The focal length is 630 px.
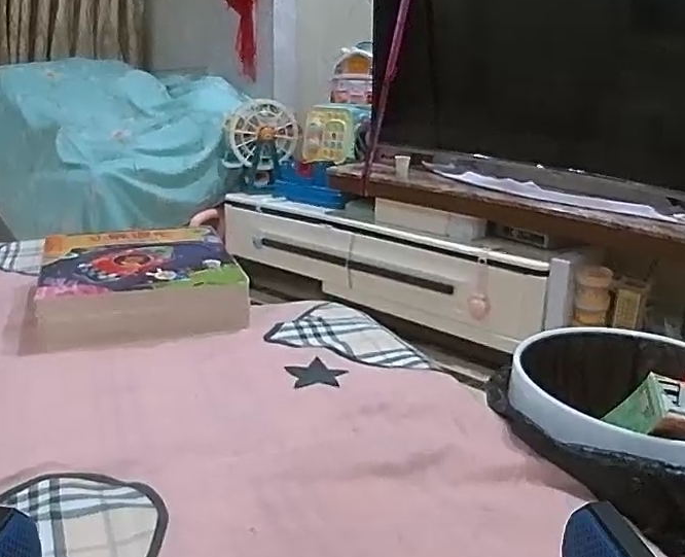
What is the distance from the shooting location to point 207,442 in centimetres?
36.2

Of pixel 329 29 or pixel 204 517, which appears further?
pixel 329 29

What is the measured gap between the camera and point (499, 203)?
1.523 meters

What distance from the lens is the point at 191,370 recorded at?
0.450 metres

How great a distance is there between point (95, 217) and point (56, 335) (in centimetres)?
152.2

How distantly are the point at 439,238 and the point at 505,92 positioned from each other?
434 millimetres

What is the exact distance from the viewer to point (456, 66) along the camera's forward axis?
1.681m

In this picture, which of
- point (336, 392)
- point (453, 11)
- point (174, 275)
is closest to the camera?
point (336, 392)

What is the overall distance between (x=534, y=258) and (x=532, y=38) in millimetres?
576

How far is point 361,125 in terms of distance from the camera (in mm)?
1954

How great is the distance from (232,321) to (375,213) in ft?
4.306

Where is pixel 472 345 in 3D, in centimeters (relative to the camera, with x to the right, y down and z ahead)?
(34.0, 17.1, 162.9)

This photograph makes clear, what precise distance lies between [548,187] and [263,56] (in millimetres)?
1217

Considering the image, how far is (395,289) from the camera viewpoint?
1.736 meters

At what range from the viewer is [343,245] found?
5.994 feet

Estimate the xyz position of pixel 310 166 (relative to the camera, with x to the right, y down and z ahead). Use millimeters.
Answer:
(-101, -358, 2006)

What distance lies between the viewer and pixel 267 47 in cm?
225.1

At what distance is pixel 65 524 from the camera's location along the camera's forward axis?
27.3cm

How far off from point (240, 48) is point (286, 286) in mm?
977

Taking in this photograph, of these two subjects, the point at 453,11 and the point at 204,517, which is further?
the point at 453,11

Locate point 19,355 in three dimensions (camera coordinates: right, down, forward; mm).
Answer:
(-253, 58, 450)

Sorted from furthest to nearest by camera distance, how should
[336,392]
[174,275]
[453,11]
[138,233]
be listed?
[453,11], [138,233], [174,275], [336,392]
